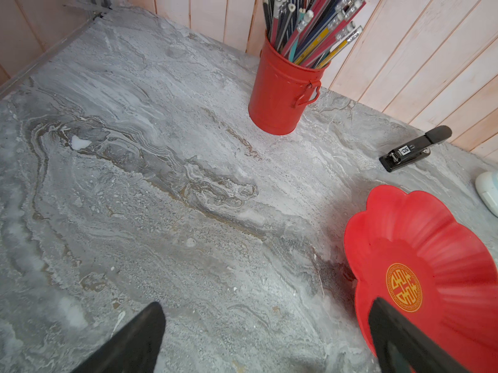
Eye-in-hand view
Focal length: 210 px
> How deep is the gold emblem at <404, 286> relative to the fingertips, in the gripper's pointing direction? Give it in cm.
14.0 cm
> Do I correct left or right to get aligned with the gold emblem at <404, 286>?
right
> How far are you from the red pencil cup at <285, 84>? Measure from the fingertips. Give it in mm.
252 mm
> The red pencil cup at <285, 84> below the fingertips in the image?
no
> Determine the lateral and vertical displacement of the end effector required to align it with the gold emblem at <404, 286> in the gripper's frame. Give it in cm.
right by 19.3 cm, down by 15.2 cm
